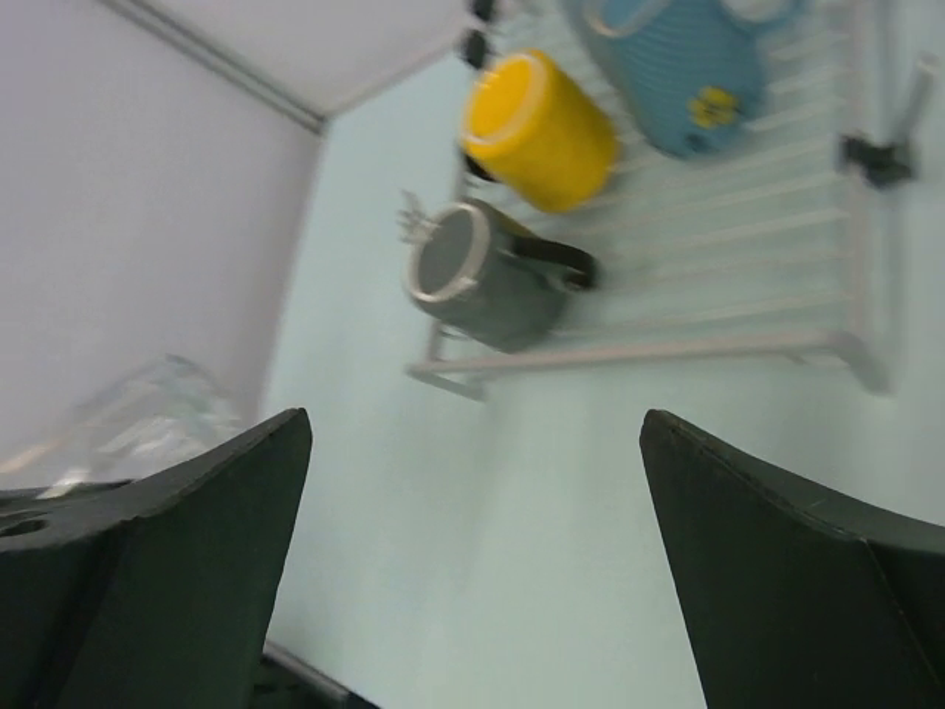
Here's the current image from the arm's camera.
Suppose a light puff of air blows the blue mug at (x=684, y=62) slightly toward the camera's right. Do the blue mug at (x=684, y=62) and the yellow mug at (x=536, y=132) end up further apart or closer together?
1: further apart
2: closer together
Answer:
1: further apart
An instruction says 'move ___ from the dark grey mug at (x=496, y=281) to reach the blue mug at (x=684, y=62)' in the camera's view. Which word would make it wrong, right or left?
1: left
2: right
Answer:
1: left
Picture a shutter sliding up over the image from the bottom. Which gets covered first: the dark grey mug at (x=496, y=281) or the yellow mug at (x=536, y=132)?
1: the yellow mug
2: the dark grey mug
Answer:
2: the dark grey mug
